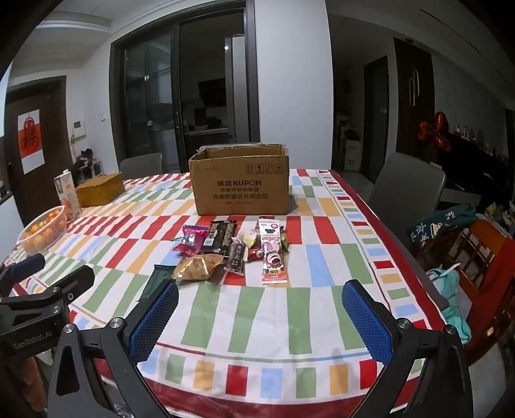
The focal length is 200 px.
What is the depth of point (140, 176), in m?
0.979
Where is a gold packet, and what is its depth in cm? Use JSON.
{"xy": [196, 267], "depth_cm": 30.1}
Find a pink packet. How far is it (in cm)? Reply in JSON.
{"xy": [191, 240], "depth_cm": 37.3}
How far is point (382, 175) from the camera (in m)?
0.833
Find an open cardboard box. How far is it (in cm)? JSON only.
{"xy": [241, 183], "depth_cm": 45.6}
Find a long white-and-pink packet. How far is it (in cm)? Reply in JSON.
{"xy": [272, 254], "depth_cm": 33.0}
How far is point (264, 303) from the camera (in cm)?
27.1
